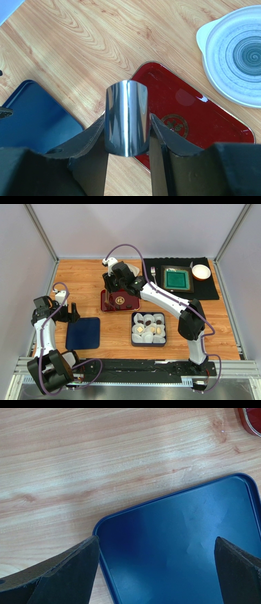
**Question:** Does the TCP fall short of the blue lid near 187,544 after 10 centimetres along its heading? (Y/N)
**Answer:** N

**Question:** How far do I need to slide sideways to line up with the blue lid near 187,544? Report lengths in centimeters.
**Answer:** right 3.4 centimetres

